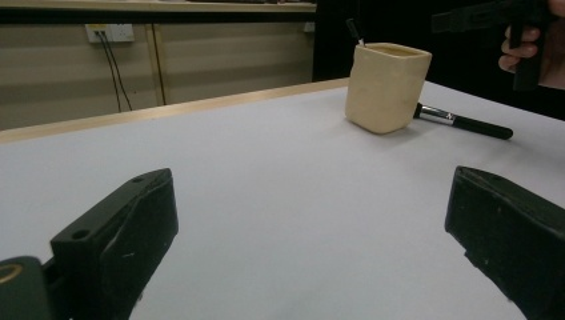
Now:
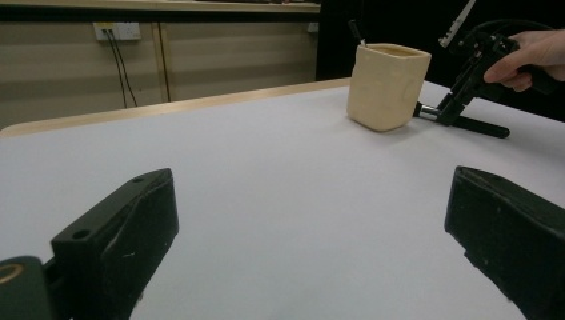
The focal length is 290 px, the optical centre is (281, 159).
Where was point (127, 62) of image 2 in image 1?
[120, 64]
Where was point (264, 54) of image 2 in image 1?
[260, 54]
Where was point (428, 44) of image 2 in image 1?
[428, 42]
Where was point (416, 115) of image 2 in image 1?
[417, 116]
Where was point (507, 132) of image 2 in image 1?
[510, 133]
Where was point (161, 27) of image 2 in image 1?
[155, 28]
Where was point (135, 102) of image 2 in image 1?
[129, 105]
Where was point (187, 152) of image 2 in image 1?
[179, 159]
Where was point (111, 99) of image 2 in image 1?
[105, 102]
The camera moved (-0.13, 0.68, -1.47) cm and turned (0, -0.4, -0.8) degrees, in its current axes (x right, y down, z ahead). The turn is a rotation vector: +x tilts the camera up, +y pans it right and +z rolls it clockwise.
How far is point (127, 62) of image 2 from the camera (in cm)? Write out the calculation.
Match in image 1: (120, 64)
Lens distortion: small
With the camera's turn undone = (120, 64) rotated by (0, 0.4, 0.8) degrees = (124, 62)
Parallax in x = 124 − 127 = -3 px, too small to triangulate
Depth by eye ≈ 129.3 cm
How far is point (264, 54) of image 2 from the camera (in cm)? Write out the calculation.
Match in image 1: (260, 54)
Lens distortion: small
With the camera's turn undone = (260, 54) rotated by (0, 0.4, 0.8) degrees = (264, 54)
Parallax in x = 264 − 264 = 0 px, too small to triangulate
Depth by eye ≈ 168.2 cm
